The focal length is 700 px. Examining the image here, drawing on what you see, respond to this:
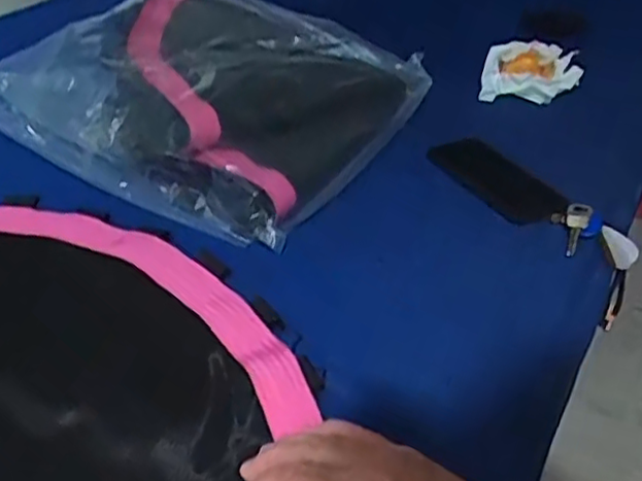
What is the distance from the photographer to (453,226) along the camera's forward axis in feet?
2.518

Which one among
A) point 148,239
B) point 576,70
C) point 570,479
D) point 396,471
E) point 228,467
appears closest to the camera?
point 396,471

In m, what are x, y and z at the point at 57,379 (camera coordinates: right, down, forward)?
(-0.212, 0.112, 0.559)

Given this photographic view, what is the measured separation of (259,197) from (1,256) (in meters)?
0.244

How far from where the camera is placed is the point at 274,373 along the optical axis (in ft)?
1.747

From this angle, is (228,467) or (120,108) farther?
(120,108)

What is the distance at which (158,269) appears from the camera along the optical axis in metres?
0.625

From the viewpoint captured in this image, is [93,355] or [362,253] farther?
[362,253]

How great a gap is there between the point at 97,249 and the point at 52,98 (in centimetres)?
19.5

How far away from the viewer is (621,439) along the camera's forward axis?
1328mm

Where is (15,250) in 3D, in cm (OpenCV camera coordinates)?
(-28.4, 1.0, 64.7)

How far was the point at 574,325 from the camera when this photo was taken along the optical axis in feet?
2.508

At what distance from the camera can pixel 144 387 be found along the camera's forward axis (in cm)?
53.7

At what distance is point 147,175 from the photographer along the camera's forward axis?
27.91 inches

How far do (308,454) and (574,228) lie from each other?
14.89 inches

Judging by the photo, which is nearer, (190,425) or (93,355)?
(190,425)

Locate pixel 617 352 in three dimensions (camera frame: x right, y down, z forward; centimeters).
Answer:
(61.0, 23.1, 144.4)

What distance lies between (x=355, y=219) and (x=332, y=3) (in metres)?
0.690

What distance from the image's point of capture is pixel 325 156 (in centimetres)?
84.1

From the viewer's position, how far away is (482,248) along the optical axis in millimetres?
754

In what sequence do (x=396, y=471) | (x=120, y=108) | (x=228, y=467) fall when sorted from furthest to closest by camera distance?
(x=120, y=108), (x=228, y=467), (x=396, y=471)

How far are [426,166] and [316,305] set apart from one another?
0.629 ft

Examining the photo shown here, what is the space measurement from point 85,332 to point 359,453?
27.4 centimetres
